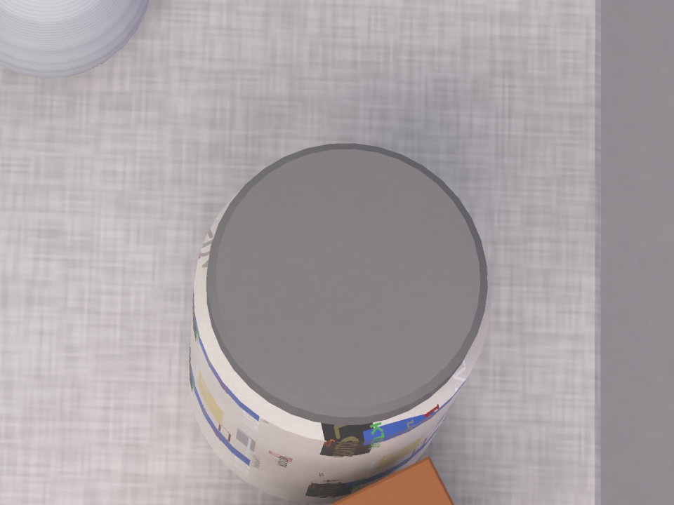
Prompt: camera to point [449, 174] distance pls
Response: 83.0 cm

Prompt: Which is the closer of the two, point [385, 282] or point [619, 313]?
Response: point [385, 282]

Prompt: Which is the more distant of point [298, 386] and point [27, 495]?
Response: point [27, 495]

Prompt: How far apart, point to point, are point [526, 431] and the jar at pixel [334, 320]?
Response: 14.5 cm

